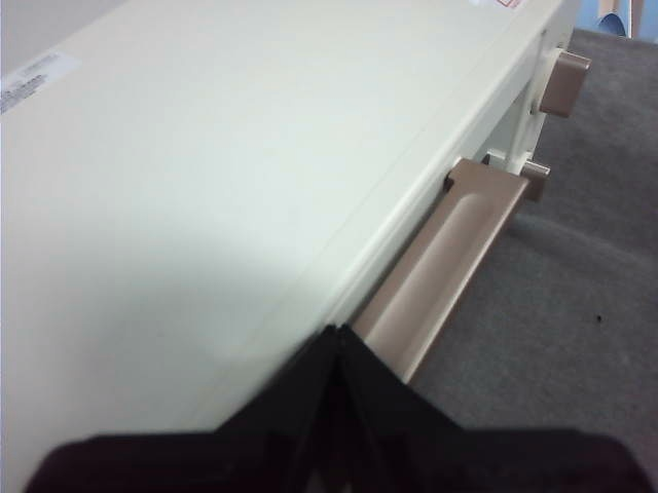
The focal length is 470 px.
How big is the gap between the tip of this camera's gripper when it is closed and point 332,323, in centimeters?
1.6

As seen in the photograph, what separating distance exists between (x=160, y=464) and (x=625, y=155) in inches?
18.44

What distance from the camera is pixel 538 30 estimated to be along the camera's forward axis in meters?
0.190

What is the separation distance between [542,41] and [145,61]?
0.174 metres

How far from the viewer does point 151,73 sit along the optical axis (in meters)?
0.205

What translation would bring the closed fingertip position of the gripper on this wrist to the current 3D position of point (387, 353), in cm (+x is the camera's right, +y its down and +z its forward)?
(1.3, 0.0, 0.8)

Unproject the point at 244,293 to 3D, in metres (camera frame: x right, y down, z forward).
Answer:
(-0.028, 0.014, 0.139)

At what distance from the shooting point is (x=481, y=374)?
1.038ft

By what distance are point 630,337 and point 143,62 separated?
341 millimetres

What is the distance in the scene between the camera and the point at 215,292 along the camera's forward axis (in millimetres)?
140

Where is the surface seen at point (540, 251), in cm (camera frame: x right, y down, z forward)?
(16.0, 0.3, 36.8)

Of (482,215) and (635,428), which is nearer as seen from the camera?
(482,215)

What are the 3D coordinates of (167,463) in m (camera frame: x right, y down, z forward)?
(-0.019, 0.025, 0.053)

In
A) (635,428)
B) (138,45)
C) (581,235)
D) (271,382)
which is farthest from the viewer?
(581,235)

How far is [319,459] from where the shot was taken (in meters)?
0.098

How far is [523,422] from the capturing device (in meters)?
0.296

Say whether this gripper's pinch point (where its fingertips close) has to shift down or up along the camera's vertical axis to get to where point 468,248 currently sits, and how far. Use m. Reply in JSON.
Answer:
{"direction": "up", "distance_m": 0.029}

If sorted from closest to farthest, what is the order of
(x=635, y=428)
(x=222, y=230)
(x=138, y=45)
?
(x=222, y=230) < (x=138, y=45) < (x=635, y=428)

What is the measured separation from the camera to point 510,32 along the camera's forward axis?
0.624 ft

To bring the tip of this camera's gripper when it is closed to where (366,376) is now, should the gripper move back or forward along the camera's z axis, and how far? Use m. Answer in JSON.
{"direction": "back", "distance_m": 0.025}

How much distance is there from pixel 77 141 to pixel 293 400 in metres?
0.154

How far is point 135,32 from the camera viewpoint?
225 millimetres

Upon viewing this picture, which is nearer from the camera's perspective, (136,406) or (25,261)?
(136,406)

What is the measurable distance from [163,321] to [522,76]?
0.171 meters

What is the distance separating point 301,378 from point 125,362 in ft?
0.204

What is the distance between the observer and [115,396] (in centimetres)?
12.7

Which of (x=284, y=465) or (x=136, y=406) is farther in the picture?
(x=136, y=406)
